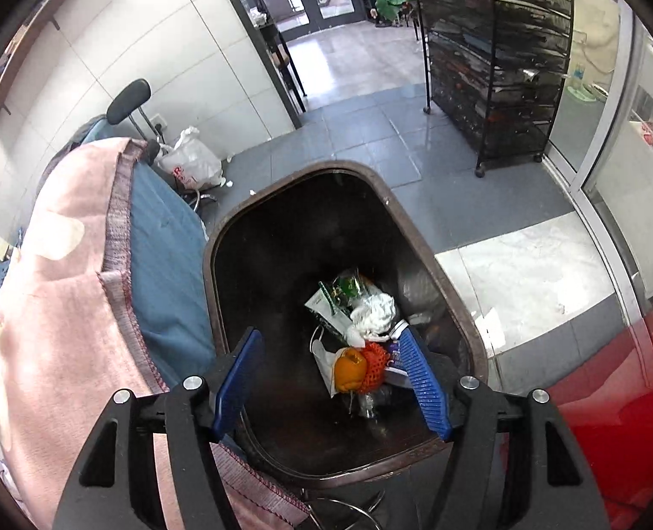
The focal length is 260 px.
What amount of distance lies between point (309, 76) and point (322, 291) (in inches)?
88.04

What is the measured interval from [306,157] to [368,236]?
0.885 metres

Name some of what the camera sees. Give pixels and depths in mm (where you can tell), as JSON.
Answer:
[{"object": "chair", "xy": [131, 97]}, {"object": "white plastic bag", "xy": [190, 160], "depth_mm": 1049}, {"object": "dark bin", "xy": [421, 255], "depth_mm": 201}, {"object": "orange peel", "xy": [350, 367], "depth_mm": 377}, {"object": "white tissue wad", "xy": [374, 311], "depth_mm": 424}]

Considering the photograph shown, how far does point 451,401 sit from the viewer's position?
6.6cm

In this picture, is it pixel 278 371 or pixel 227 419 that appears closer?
pixel 227 419

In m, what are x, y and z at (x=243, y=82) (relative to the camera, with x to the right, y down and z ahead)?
(-0.387, -0.836, 0.947)

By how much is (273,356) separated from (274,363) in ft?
0.033

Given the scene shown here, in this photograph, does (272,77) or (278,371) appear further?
(272,77)

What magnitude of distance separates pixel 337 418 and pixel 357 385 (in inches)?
2.44

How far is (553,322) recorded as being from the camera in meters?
0.538

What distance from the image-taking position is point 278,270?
390 millimetres

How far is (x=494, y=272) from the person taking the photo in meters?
0.663

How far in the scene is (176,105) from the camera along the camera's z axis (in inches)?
37.27

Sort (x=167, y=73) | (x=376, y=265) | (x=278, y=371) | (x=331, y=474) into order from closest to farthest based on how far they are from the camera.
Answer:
(x=331, y=474)
(x=278, y=371)
(x=376, y=265)
(x=167, y=73)

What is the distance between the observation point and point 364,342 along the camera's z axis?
0.408 meters

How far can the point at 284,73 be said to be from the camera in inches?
51.24

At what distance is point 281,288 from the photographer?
414 millimetres

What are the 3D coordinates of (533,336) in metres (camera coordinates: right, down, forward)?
(0.581, 0.200, 0.548)
